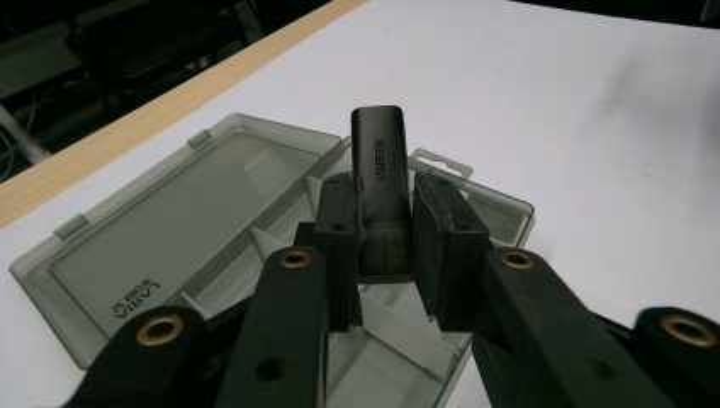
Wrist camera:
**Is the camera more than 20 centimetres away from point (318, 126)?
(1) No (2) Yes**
(2) Yes

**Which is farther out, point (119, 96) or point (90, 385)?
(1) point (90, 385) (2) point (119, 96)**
(2) point (119, 96)

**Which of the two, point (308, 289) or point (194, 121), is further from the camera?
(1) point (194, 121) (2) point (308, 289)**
(1) point (194, 121)

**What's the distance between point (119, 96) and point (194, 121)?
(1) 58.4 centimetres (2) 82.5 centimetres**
(2) 82.5 centimetres

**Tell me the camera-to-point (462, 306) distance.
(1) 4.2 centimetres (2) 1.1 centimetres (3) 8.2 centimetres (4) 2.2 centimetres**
(3) 8.2 centimetres

